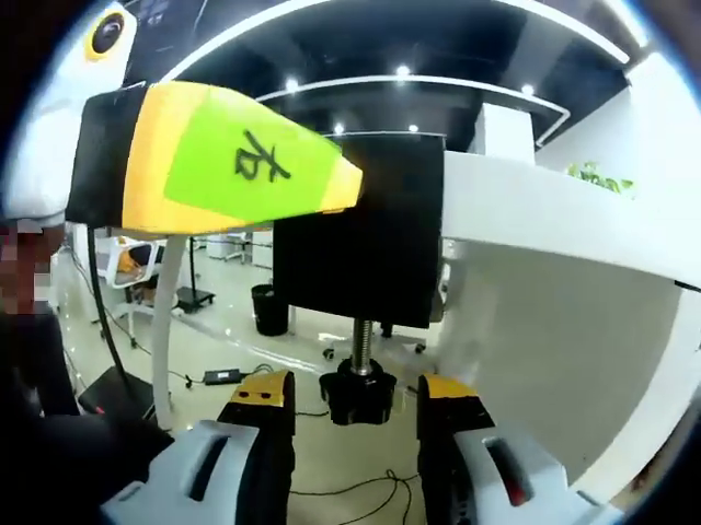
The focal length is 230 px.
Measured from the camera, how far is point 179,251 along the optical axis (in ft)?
1.53

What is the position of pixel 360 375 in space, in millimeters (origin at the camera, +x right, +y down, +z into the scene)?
(0, 49, 92)

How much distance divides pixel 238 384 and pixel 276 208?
1.12m

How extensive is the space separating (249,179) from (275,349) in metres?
1.36

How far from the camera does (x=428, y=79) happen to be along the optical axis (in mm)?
2156

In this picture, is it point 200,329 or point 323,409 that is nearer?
point 323,409

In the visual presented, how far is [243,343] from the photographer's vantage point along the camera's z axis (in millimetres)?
1190

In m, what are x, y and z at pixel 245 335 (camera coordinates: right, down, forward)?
(-0.735, 0.468, 1.300)

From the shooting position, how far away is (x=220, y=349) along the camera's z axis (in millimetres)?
1081

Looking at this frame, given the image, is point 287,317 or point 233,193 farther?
point 287,317

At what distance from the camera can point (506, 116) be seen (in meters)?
2.21

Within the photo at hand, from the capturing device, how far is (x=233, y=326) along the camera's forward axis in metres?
1.37

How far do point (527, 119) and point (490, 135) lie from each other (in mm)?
745

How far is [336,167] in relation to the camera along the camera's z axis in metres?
0.05

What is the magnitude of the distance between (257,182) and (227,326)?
5.431 ft

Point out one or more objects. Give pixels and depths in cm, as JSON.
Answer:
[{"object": "black knob", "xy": [357, 394], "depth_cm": 8.5}, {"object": "green label", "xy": [248, 164], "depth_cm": 3.7}]

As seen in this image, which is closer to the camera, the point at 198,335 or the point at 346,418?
the point at 346,418

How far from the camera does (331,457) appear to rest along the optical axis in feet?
1.85
